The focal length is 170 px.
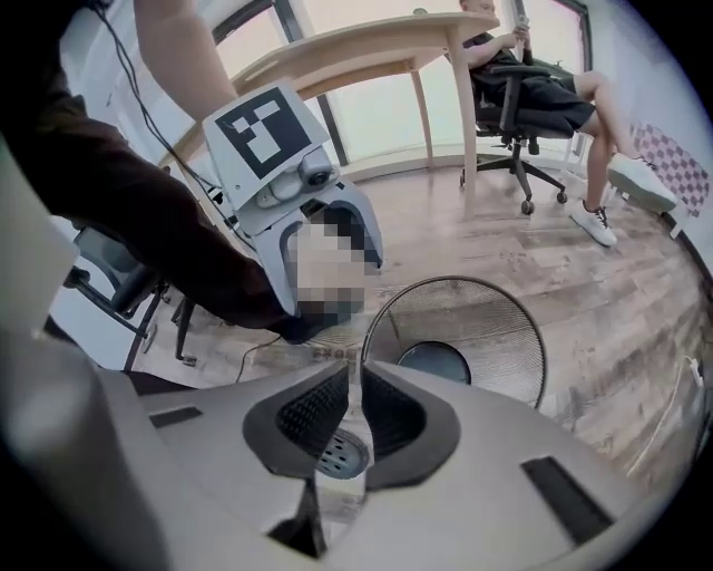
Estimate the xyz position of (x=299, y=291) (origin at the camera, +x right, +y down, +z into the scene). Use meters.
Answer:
(-0.057, 0.010, 0.160)

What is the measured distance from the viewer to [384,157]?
119.1cm

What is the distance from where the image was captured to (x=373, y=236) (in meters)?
0.188

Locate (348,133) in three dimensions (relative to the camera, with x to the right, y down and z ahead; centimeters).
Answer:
(-7.8, -124.6, 114.8)

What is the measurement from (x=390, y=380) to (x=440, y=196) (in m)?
0.994

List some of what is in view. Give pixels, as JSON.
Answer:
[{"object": "office chair", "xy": [510, 103]}, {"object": "wooden desk", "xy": [367, 50]}]

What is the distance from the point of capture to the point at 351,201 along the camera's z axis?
0.166m

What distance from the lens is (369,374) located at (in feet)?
0.323

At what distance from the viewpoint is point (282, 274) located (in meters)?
0.146

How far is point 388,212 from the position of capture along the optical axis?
33.10 inches

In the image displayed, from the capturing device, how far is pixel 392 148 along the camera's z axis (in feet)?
4.039

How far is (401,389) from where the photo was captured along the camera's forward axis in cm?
7.5

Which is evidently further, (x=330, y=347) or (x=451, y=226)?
(x=451, y=226)

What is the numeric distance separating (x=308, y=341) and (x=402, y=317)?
319 mm

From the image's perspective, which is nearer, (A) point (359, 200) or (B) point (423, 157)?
(A) point (359, 200)

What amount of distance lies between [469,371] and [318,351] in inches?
17.21

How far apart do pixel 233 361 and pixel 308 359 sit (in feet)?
1.223

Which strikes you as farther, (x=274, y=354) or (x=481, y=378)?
(x=274, y=354)
